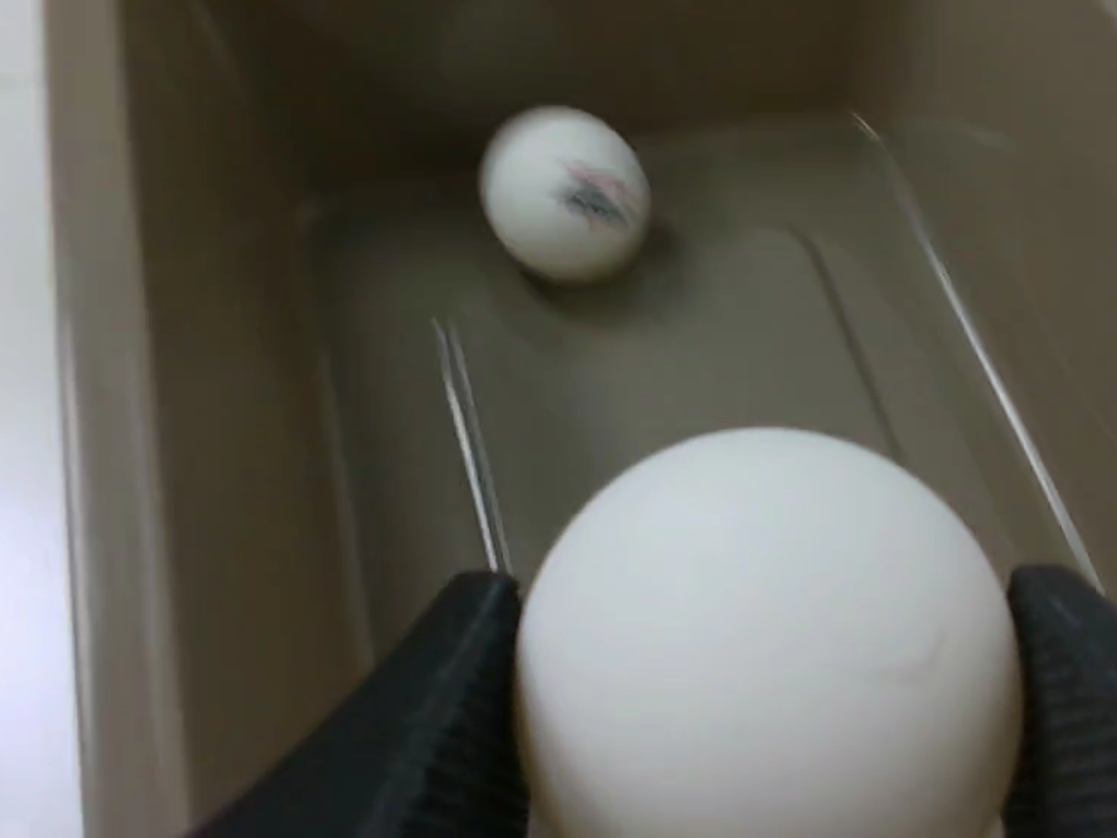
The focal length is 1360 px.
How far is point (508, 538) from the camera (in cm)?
30.7
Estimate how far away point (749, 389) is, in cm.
33.9
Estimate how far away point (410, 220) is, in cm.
35.5
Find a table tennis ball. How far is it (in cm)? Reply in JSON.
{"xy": [770, 682], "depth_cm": 9.1}
